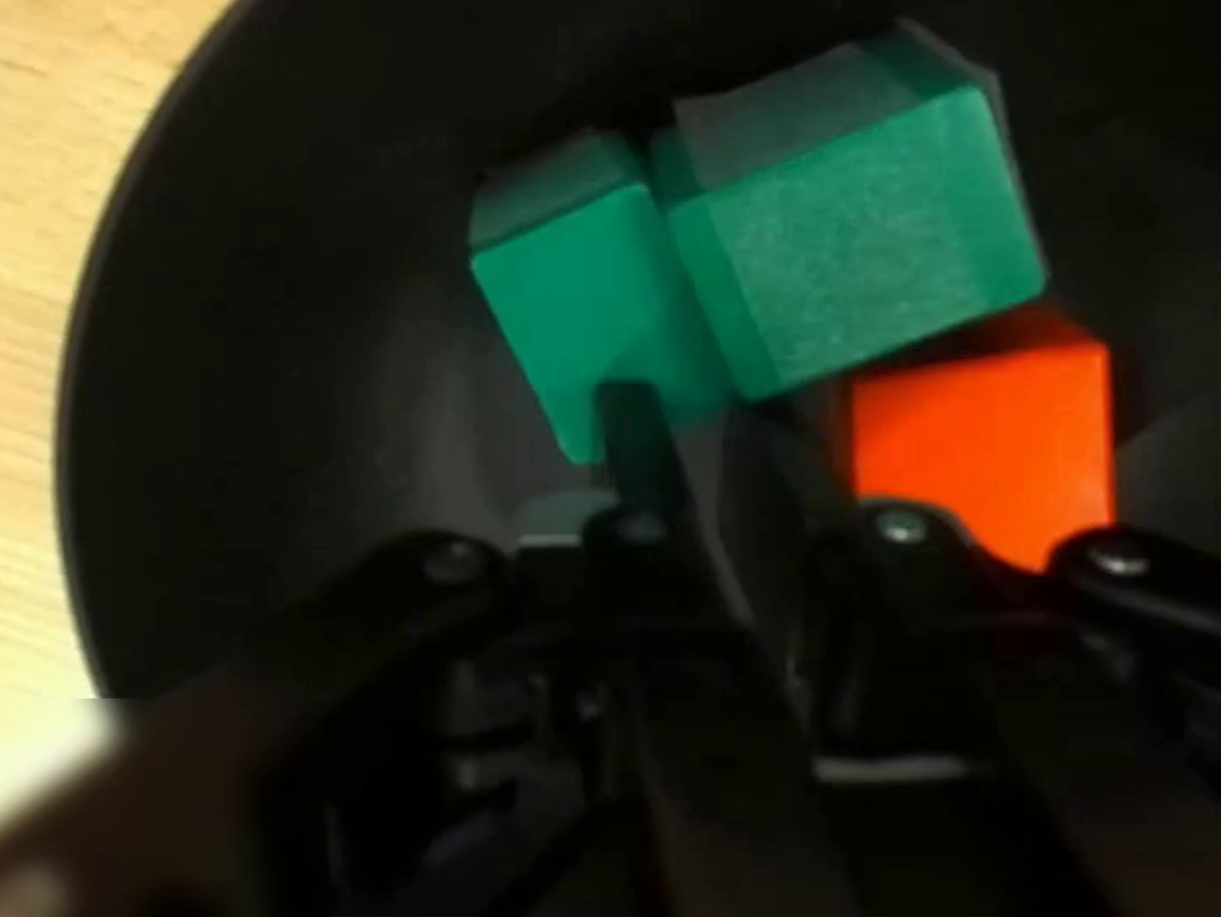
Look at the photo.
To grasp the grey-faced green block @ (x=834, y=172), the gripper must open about 0.039 metres.
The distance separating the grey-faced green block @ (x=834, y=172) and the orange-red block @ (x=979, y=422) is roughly 0.044 metres.
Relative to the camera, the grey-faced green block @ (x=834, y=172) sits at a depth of 0.146 metres.
